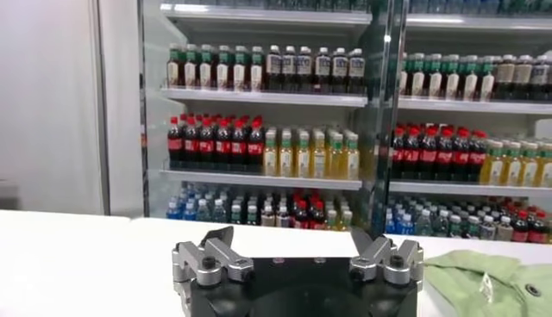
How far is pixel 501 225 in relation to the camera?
48.91 inches

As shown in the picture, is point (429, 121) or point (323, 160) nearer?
point (323, 160)

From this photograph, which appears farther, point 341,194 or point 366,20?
point 341,194

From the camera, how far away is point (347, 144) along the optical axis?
1.256 metres

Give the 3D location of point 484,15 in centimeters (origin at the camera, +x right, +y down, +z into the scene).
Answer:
(88.6, -62.6, 119.9)

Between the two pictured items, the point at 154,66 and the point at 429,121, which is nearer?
the point at 154,66

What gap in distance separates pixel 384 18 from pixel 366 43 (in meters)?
0.169

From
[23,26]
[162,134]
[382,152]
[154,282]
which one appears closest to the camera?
[154,282]

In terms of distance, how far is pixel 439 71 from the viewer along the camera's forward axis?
3.996 feet

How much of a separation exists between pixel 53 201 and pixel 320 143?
1.952 metres

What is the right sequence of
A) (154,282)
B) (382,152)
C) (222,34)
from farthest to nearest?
(222,34) > (382,152) > (154,282)

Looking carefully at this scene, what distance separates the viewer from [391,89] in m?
1.088

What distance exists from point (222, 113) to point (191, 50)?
0.384 m

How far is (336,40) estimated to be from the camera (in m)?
1.419

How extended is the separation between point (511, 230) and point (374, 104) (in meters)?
0.829

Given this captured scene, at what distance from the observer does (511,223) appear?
1250 millimetres

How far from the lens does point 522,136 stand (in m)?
1.440

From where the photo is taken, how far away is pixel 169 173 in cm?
126.1

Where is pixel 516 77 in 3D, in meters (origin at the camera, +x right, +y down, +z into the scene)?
(1.018, -0.360, 1.194)

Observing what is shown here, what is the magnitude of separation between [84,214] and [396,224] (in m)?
2.022

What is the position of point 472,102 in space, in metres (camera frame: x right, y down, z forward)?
(0.820, -0.251, 1.179)

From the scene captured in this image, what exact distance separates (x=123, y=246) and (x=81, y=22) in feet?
6.311

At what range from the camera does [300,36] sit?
143.1cm
